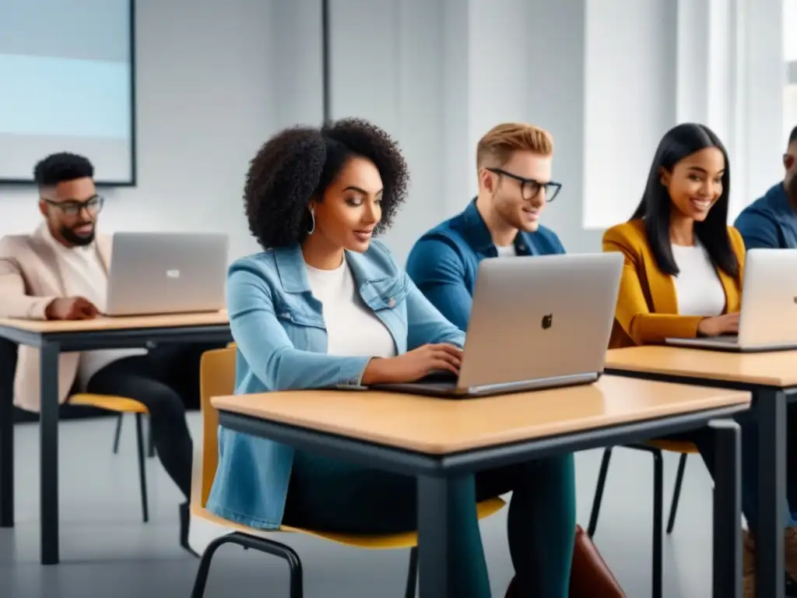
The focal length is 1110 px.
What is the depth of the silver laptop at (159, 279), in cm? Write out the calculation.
Edges: (108, 273), (226, 273)
Real size ≈ 34.9 cm
Apparent size = 226 − 108 = 118 px
Distance = focal length × real size / apparent size = 1110 × 34.9 / 118 = 328.3 cm
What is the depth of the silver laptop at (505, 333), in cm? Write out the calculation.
Edges: (374, 386), (599, 376)
Real size ≈ 35.7 cm
Apparent size = √((599 − 374)² + (386 − 376)²) = 225 px
Distance = focal length × real size / apparent size = 1110 × 35.7 / 225 = 176.1 cm
